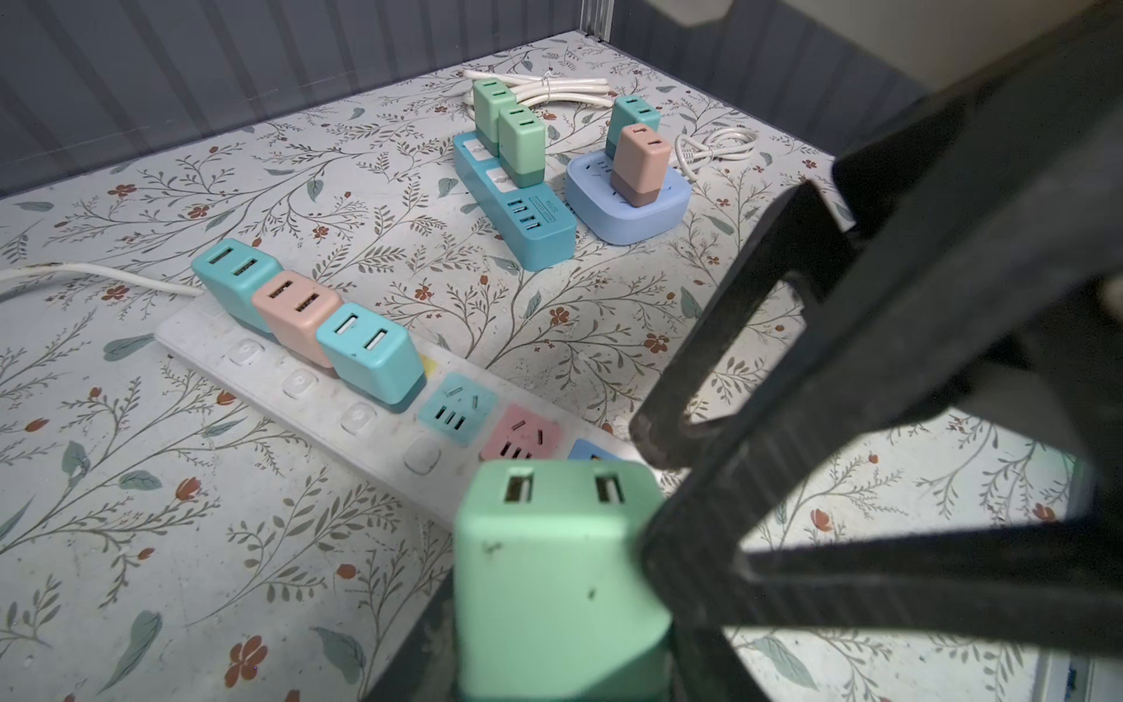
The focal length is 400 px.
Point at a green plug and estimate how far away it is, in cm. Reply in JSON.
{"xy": [563, 620], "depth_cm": 6.9}
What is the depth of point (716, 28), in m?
0.567
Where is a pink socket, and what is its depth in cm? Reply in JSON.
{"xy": [294, 303], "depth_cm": 19.5}
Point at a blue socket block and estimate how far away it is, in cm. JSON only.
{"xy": [532, 217], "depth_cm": 32.0}
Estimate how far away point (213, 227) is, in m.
0.327
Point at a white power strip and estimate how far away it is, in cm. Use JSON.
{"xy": [407, 449], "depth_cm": 20.6}
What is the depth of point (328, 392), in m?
0.220
